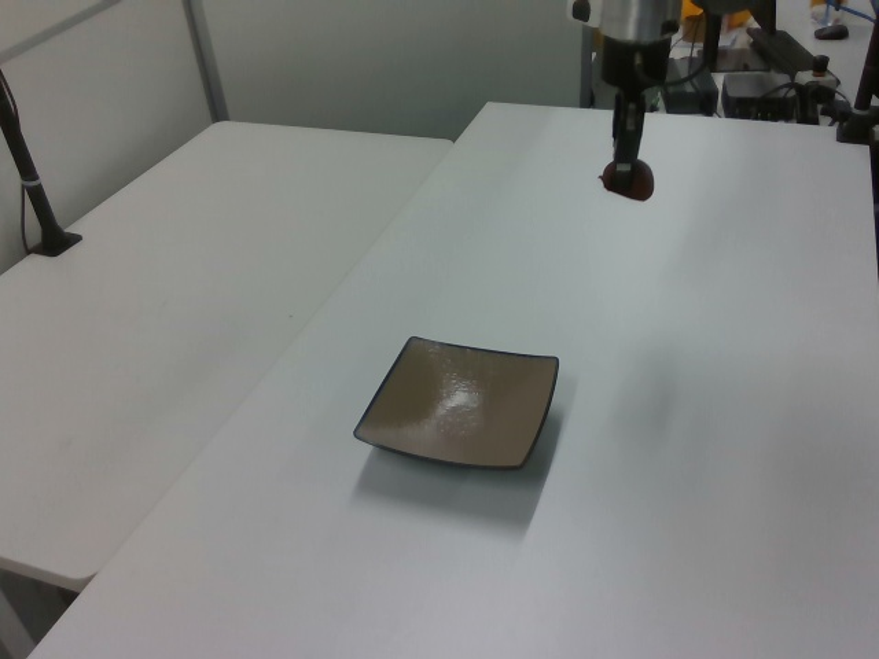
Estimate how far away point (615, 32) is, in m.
0.906
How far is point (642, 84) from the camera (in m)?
0.933
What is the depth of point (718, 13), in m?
0.803
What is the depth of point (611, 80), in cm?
94.4
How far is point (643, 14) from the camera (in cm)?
88.3
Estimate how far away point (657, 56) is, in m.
0.919
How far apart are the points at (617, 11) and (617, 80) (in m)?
0.075
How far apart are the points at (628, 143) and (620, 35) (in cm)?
11.9
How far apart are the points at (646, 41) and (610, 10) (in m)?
0.052
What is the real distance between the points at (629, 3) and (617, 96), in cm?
12.9
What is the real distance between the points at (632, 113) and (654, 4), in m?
0.118
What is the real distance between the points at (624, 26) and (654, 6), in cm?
3.6
